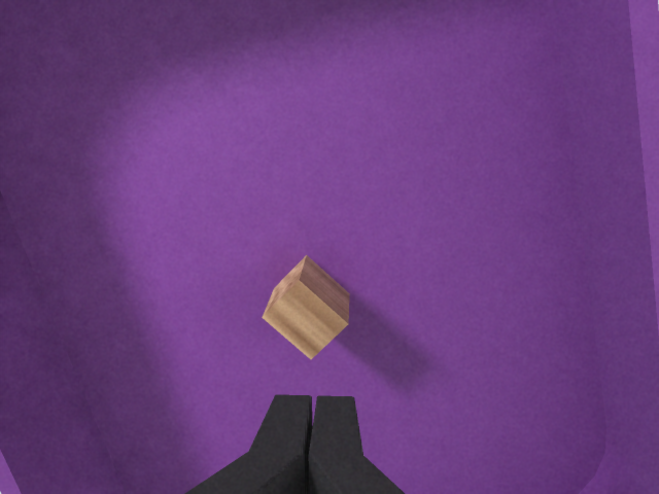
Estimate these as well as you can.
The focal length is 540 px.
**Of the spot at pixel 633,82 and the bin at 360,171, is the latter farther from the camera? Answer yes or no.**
yes

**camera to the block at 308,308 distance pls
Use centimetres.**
~18 centimetres

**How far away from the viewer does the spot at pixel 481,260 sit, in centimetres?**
~21 centimetres

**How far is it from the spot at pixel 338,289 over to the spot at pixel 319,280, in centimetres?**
~1 centimetre

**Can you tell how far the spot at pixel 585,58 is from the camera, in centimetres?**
~17 centimetres

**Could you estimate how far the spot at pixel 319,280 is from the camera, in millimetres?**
~197 millimetres

